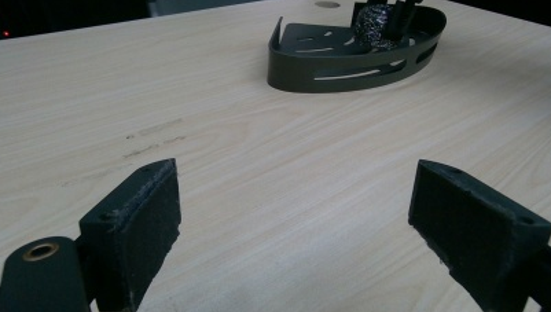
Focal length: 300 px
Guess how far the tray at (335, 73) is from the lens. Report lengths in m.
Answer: The camera sees the tray at (335, 73) at a depth of 0.323 metres.
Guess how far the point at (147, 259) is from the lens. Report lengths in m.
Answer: The camera sees the point at (147, 259) at a depth of 0.076 metres.
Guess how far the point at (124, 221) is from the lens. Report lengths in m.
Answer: The camera sees the point at (124, 221) at a depth of 0.067 metres.
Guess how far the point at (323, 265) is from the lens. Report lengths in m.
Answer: The camera sees the point at (323, 265) at a depth of 0.178 metres.
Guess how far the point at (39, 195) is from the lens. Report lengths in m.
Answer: The camera sees the point at (39, 195) at a depth of 0.209 metres.
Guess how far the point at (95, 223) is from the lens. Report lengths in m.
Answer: The camera sees the point at (95, 223) at a depth of 0.063 metres.
